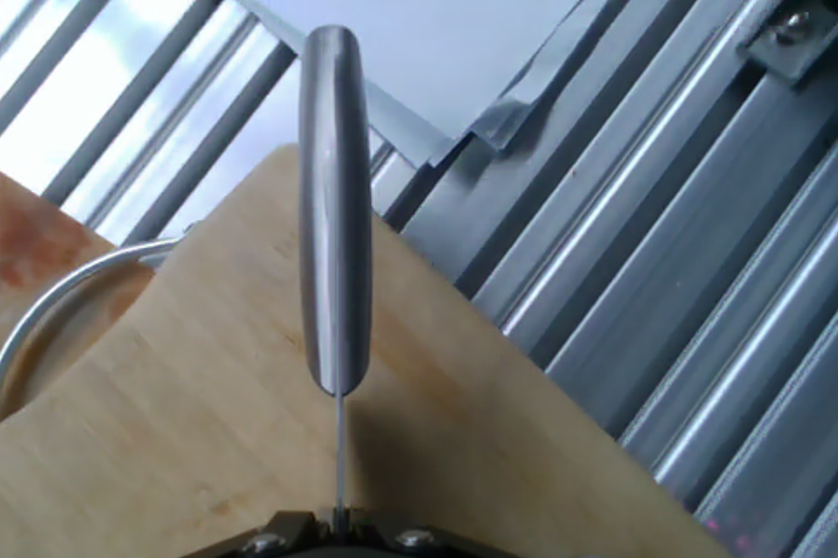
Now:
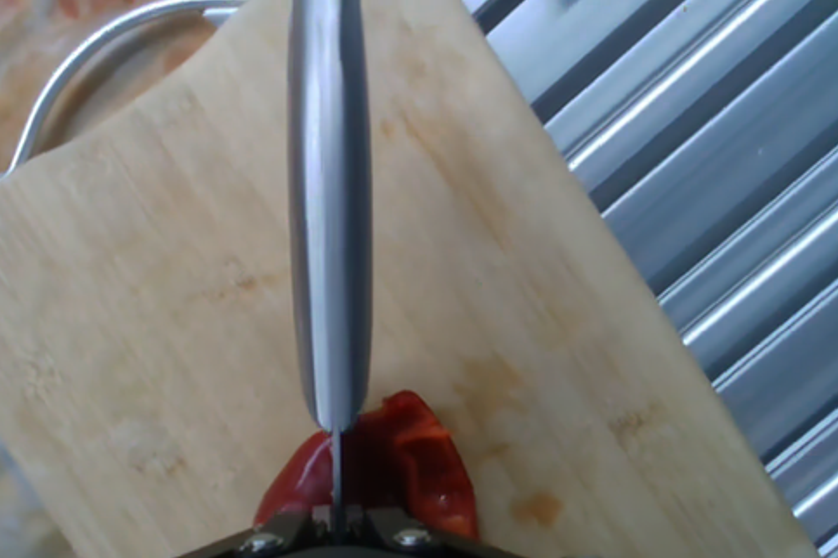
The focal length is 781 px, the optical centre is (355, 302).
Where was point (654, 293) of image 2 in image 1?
[614, 437]
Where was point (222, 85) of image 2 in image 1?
[166, 323]
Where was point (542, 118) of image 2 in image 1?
[467, 295]
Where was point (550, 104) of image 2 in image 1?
[471, 282]
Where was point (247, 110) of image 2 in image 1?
[192, 341]
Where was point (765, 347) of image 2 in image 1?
[735, 466]
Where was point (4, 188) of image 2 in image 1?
out of view
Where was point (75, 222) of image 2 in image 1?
[42, 482]
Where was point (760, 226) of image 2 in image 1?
[696, 351]
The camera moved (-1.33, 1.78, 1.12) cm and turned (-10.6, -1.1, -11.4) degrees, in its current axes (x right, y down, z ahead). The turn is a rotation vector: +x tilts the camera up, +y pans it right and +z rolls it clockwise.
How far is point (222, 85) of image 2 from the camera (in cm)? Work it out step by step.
In image 1: (166, 323)
Lens distortion: small
Without the rotation = (166, 323) rotated by (10.6, 1.1, 11.4) degrees = (193, 142)
Parallax in y = 142 − 85 = 57 px
Pixels from centre = 142 − 302 = -160 px
Depth = (focal length × move down − pixels from centre × move ahead) / parallax = (781 × 1.78 − (-160) × 1.12) / 57 = (1390.18 − (-179.2)) / 57 = 1569.38 / 57 = 27.5 cm
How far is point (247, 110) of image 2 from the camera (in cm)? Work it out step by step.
In image 1: (192, 341)
Lens distortion: small
Without the rotation = (192, 341) rotated by (10.6, 1.1, 11.4) degrees = (216, 165)
Parallax in y = 165 − 110 = 55 px
Pixels from centre = 165 − 302 = -137 px
Depth = (focal length × move down − pixels from centre × move ahead) / parallax = (781 × 1.78 − (-137) × 1.12) / 55 = (1390.18 − (-153.44)) / 55 = 1543.62 / 55 = 28.1 cm
